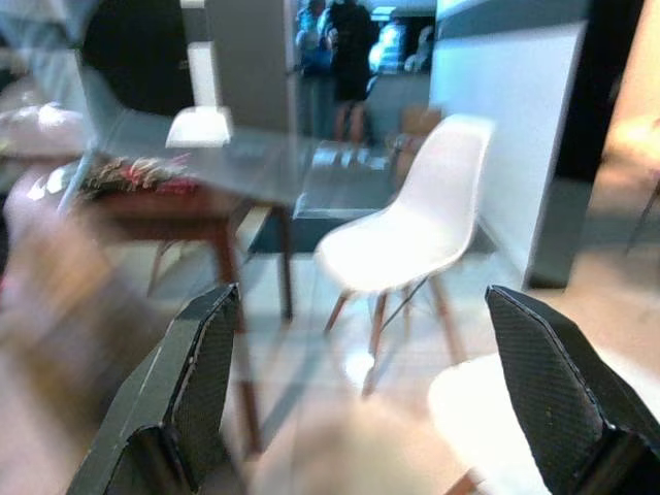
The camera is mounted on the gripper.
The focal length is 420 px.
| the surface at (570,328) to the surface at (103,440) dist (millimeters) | 87 |
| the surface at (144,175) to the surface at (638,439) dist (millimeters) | 1015 |
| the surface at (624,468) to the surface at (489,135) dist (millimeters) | 1160 |
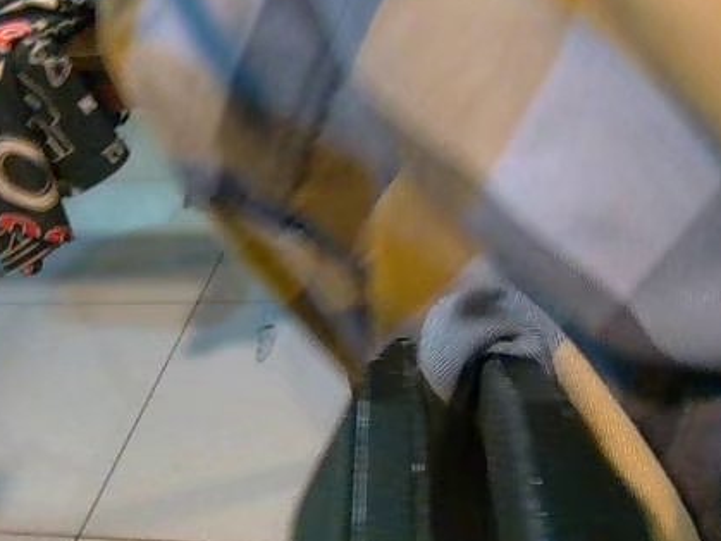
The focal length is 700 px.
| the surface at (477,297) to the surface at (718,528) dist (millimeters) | 43 |
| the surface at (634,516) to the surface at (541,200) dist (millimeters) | 45 |
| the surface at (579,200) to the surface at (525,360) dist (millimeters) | 23 |
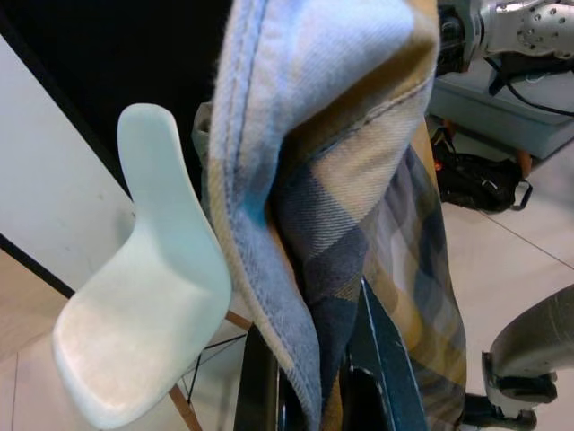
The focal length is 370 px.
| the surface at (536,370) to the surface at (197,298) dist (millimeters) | 679 |
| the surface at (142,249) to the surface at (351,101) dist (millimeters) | 997 |
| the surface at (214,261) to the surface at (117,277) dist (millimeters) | 312 |
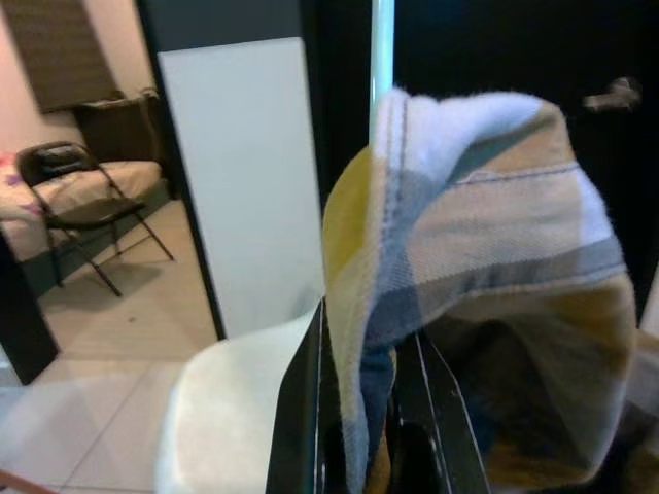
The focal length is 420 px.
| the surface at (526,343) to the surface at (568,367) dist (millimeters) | 10 |
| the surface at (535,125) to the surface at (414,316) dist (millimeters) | 46 |
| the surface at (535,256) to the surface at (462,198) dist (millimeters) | 18 |
